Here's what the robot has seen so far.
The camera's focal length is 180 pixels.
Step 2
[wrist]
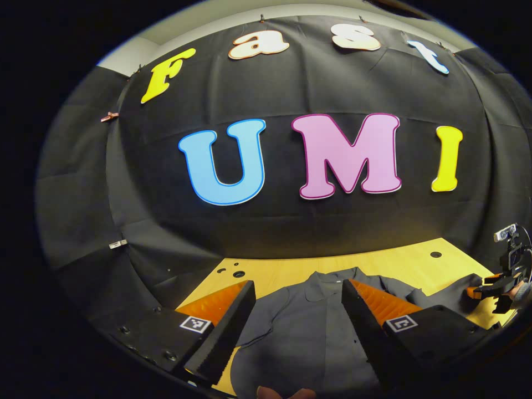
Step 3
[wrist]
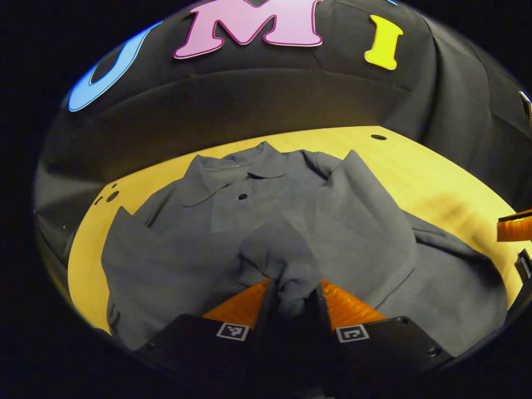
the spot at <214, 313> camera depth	8 cm.
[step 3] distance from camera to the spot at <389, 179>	26 cm.
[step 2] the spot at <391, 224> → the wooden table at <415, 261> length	20 cm.
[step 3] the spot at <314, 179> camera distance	28 cm.
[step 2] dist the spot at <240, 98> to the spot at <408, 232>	87 cm.
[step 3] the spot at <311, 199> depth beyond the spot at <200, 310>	10 cm.
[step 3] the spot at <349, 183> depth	23 cm.
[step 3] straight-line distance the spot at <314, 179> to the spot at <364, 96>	43 cm.
